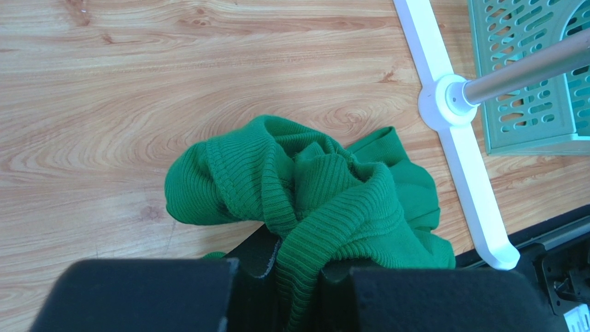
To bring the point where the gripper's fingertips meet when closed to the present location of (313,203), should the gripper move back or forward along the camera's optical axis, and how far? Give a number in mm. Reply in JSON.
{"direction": "back", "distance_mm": 55}

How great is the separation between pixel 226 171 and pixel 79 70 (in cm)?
20.2

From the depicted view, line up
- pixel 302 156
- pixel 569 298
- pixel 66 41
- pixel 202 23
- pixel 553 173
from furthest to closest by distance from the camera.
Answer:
pixel 553 173 > pixel 569 298 > pixel 202 23 > pixel 66 41 > pixel 302 156

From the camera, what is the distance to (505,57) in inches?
12.99

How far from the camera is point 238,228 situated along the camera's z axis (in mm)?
250

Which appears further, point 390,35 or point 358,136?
point 390,35

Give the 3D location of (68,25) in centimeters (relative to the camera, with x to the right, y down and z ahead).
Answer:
(-17.6, -11.0, 22.6)

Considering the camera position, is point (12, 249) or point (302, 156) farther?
point (12, 249)

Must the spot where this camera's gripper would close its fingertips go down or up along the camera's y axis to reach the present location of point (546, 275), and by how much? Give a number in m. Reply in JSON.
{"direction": "down", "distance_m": 0.107}

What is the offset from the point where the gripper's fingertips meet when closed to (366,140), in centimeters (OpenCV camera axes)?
(6.7, -4.7, 14.6)

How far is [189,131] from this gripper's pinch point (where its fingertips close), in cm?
14.1

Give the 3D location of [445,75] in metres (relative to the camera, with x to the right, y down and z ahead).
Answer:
(0.155, -0.099, 0.314)

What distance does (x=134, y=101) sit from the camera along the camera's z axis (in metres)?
0.235

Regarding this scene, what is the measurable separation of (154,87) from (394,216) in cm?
22.4

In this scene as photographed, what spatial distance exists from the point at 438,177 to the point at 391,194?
0.862ft

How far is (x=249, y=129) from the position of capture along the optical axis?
11.5 cm

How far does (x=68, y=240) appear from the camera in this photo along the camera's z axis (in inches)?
8.27

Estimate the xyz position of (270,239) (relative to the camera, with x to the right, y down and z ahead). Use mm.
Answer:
(-9, 22, 96)

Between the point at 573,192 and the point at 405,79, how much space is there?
29.7 centimetres

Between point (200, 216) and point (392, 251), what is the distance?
6.9 centimetres

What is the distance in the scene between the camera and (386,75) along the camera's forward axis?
1.049ft

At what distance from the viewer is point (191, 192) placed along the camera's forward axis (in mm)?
108

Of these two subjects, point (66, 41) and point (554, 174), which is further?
point (554, 174)

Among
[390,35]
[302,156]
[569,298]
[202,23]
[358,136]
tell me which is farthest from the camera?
[569,298]

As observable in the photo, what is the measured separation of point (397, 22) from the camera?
0.334 metres

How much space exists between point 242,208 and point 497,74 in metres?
0.266

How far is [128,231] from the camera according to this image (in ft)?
0.732
